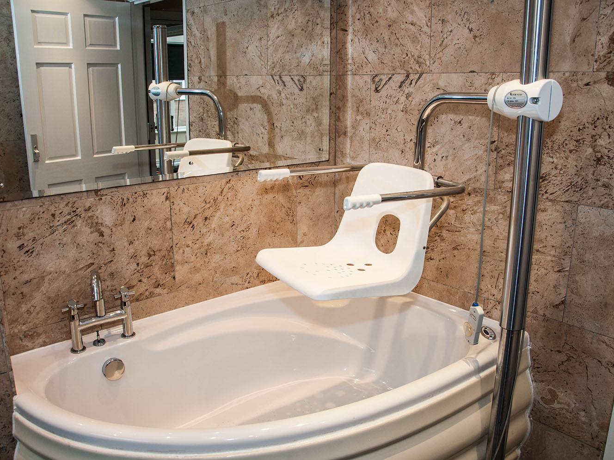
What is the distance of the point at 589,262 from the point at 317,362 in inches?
40.0

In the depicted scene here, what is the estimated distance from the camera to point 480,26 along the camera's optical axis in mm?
1732

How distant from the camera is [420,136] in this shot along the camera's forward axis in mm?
1841

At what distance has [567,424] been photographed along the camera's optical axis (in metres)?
1.70

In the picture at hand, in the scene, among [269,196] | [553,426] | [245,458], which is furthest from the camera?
[269,196]

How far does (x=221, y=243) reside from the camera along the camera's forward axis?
1968 millimetres

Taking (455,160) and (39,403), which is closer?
(39,403)

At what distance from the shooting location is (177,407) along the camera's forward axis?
1787 millimetres

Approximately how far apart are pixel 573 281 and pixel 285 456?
1026 mm

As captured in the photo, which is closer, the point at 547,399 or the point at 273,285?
the point at 547,399

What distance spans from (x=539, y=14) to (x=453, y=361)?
1.14 m

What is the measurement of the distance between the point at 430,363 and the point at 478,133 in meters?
0.83

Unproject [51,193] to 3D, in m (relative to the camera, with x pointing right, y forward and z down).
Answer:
(-0.74, 1.52, -0.11)

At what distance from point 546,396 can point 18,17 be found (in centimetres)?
195

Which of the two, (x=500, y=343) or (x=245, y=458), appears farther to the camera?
(x=500, y=343)

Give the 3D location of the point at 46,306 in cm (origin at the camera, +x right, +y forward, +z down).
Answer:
(-79, 158, 23)

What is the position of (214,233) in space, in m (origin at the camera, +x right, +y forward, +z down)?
(-0.34, 1.94, 0.01)

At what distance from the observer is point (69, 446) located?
121 centimetres

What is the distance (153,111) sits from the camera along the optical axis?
1.71 meters

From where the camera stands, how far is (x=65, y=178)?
1555 millimetres

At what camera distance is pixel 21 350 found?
1.56m

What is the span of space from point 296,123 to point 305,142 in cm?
9

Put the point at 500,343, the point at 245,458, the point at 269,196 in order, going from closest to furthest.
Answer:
1. the point at 245,458
2. the point at 500,343
3. the point at 269,196
